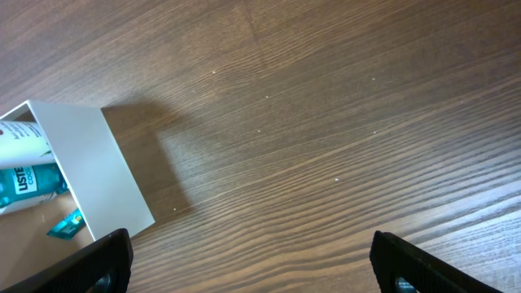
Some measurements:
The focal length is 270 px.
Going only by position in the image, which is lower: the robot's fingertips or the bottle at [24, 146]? The robot's fingertips
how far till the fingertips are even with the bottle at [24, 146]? Approximately 17.3cm
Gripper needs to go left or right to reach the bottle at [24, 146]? Left
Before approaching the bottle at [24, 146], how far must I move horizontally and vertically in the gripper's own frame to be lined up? Left by 24.3cm, down by 4.2cm
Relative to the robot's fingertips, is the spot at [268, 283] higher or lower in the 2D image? Lower
